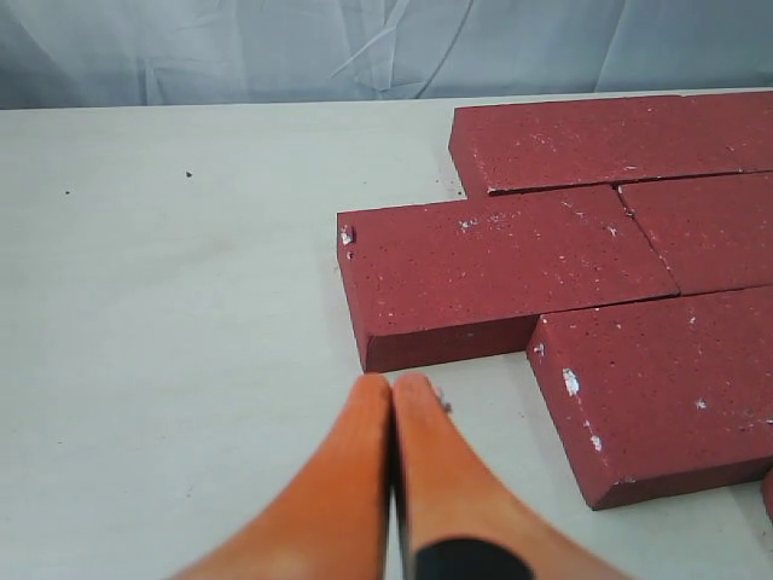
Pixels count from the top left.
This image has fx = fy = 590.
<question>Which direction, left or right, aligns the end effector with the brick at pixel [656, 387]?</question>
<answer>right</answer>
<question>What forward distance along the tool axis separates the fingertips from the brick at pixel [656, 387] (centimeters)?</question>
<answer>23.1</answer>
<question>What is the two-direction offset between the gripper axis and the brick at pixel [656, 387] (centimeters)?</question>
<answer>right: 17.2, down: 13.8</answer>
